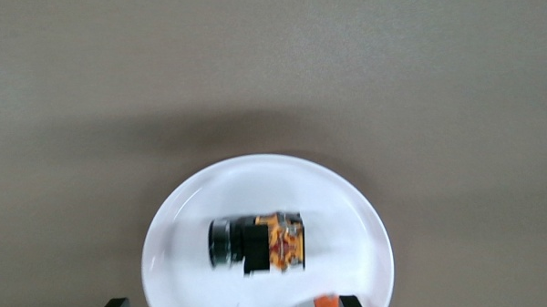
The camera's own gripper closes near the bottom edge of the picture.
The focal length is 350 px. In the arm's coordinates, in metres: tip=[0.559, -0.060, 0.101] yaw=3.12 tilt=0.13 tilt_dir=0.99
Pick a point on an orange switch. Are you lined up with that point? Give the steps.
Orange switch: at (257, 242)
Spot straight below the gripper: (248, 236)
Gap right in the image ≈ 0.006 m
Gap up in the image ≈ -0.004 m
Image right, in the arm's axes = (cos(yaw), sin(yaw)) = (cos(3.12), sin(3.12)) = (-1.000, 0.022)
Image up, in the arm's axes = (-sin(yaw), cos(yaw)) = (-0.022, -1.000)
Move = gap right × image right + gap up × image up = 0.006 × (-1.000, 0.022) + (-0.004) × (-0.022, -1.000) = (-0.006, 0.004) m
Goal = tip + move = (0.559, -0.060) + (-0.006, 0.004) = (0.553, -0.056) m
Distance to move = √((-0.006)² + 0.004²) = 0.007 m
Lined up (within 0.02 m)? 0.007 < 0.02, so yes
